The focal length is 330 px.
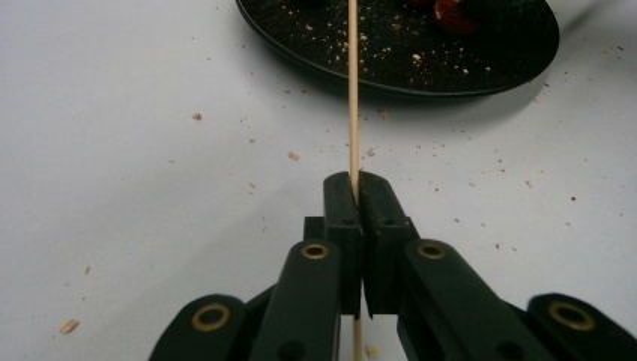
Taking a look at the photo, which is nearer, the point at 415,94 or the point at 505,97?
the point at 415,94

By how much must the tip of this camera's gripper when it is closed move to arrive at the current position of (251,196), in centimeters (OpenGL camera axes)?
(-3.9, 0.1, -2.9)

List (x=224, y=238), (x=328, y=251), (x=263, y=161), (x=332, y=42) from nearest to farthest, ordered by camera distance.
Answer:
(x=328, y=251) → (x=224, y=238) → (x=263, y=161) → (x=332, y=42)

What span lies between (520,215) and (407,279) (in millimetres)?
109

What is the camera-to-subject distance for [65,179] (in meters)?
0.140

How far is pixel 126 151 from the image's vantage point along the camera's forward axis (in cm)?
15.1

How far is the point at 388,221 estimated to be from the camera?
7.8cm

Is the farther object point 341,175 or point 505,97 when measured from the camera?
point 505,97

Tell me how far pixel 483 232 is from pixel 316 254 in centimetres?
9.9

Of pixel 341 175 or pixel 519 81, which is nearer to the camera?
pixel 341 175

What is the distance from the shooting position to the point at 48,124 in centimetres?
15.6

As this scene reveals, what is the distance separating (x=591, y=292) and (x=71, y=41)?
0.961ft

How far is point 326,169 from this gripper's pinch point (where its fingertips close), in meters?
0.043

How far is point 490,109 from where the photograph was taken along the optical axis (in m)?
0.188

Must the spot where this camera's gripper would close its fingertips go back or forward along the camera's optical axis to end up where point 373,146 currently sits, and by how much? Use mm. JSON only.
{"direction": "forward", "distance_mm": 51}

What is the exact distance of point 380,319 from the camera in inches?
4.07

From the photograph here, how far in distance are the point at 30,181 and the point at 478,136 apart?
214 mm

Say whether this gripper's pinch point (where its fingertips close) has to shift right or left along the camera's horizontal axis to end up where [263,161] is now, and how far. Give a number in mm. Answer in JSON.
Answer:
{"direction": "left", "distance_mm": 36}

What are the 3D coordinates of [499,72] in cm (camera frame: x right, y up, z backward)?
(9.9, 5.9, -17.7)

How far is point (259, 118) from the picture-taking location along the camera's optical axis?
169mm

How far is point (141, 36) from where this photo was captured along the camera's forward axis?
0.653 feet

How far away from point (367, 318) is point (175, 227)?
0.083m

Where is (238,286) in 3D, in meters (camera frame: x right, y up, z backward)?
(-0.030, -0.039, -0.121)

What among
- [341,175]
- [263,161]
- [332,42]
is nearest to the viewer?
[341,175]

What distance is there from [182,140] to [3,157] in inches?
2.98

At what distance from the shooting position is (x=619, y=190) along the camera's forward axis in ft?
0.529

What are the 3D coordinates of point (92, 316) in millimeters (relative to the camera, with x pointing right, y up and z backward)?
(-78, -47, -111)
